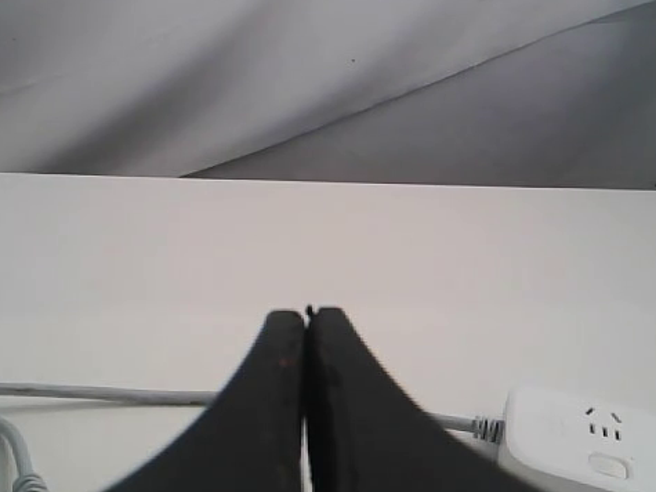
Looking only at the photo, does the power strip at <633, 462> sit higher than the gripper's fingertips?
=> No
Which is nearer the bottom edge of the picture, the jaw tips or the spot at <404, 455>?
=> The spot at <404, 455>
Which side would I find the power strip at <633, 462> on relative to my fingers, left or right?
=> Right
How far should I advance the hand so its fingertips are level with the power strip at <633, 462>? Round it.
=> Approximately 18 cm
